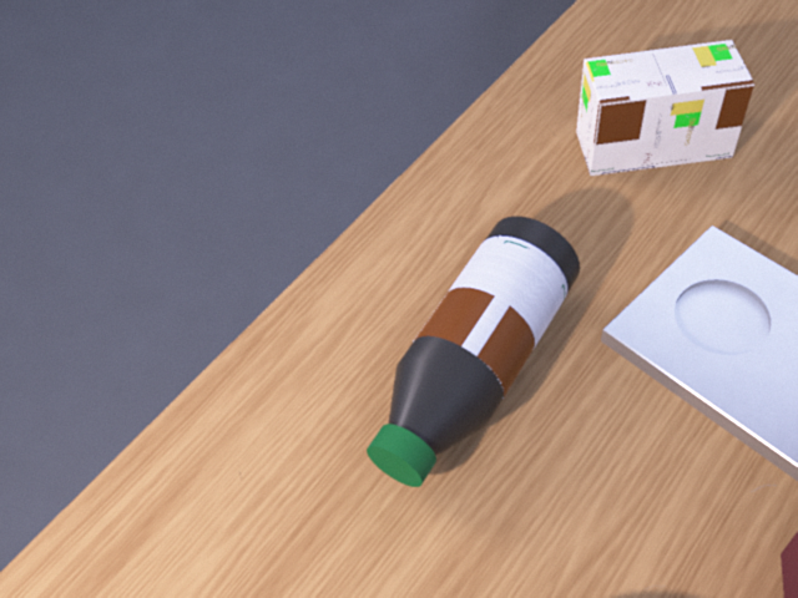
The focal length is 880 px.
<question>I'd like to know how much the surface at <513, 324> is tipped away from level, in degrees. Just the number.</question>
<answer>41</answer>
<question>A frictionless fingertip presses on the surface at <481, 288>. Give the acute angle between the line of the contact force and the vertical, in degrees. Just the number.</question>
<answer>10</answer>
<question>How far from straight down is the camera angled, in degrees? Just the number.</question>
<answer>37</answer>
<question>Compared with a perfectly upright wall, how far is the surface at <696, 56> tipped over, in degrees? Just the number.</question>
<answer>90</answer>
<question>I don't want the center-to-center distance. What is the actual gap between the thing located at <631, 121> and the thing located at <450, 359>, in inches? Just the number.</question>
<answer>3.5</answer>
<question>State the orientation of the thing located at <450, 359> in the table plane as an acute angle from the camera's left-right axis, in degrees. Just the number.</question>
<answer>58</answer>
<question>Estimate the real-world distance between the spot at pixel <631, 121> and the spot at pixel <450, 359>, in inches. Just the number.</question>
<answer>7.6</answer>
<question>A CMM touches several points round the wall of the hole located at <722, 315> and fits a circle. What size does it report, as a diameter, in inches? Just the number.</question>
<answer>1.9</answer>
